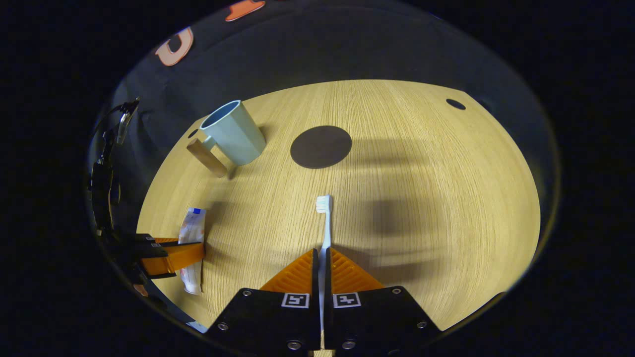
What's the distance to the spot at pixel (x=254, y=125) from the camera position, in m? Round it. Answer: 0.21 m.
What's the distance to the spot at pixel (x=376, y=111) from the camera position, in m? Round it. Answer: 0.24 m.
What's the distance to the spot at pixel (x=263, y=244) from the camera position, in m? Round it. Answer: 0.16 m.
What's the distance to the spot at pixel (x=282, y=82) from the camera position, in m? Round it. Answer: 0.39 m.
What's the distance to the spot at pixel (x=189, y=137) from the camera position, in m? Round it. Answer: 0.42 m.
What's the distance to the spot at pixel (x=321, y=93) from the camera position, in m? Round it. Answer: 0.33 m.
